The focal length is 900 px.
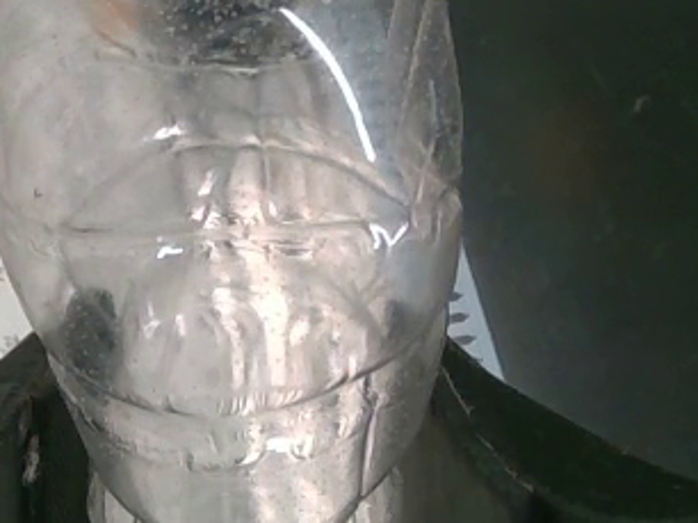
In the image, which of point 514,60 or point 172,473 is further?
point 514,60

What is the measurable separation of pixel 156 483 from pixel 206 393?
1.2 cm

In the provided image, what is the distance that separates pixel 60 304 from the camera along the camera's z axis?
0.274 ft

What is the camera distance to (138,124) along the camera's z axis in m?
0.079

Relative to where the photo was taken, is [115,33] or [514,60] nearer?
[115,33]

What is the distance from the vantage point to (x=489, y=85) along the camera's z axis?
48.7 cm

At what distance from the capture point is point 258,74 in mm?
79

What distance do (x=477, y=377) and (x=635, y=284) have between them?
38.0 centimetres

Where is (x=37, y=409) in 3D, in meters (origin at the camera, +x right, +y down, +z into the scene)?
(-0.034, 0.016, 0.097)

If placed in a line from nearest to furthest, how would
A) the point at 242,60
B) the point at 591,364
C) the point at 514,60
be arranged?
the point at 242,60 < the point at 591,364 < the point at 514,60

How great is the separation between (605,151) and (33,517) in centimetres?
43.9

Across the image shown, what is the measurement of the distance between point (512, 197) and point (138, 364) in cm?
40.3

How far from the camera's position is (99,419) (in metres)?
0.086

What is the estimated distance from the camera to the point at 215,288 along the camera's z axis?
80 millimetres

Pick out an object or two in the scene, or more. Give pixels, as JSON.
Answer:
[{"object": "plain clear bottle", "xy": [229, 113]}]

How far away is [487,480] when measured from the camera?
0.084 m

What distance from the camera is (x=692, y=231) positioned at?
1.593 ft

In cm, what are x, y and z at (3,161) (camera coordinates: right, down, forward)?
(-3.4, -1.0, 8.5)
